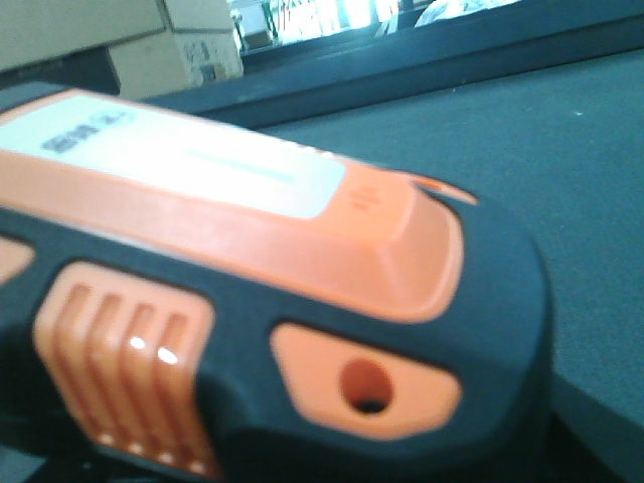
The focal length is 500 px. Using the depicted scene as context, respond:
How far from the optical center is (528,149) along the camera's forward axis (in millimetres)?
461

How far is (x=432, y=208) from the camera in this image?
3.01 inches

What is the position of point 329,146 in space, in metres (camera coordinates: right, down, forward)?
(0.012, -0.096, 0.595)

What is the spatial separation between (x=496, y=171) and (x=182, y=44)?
585 mm

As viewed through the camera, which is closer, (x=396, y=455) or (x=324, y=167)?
(x=396, y=455)

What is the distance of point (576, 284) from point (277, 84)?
51.7 centimetres

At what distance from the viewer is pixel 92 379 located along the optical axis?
61 millimetres

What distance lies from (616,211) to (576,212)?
0.025 metres

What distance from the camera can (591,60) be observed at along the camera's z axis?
2.065ft

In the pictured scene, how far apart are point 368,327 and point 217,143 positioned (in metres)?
0.043

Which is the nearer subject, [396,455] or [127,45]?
[396,455]

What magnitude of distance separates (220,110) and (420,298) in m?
0.712

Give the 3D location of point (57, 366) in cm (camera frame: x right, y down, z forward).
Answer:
(-3.1, 1.7, 6.1)

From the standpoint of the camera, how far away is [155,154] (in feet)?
0.257

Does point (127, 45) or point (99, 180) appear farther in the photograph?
point (127, 45)

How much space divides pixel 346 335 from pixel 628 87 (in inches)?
23.19

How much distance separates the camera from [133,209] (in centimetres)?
6.7

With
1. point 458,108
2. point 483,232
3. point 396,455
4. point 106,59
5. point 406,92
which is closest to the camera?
point 396,455

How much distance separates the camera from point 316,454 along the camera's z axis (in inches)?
2.12

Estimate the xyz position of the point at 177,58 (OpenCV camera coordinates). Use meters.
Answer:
(-0.221, -0.262, 0.782)

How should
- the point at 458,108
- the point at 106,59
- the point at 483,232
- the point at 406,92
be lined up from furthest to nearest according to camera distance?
the point at 106,59 → the point at 406,92 → the point at 458,108 → the point at 483,232

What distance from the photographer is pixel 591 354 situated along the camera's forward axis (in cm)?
25.1

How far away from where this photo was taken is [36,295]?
0.197 feet
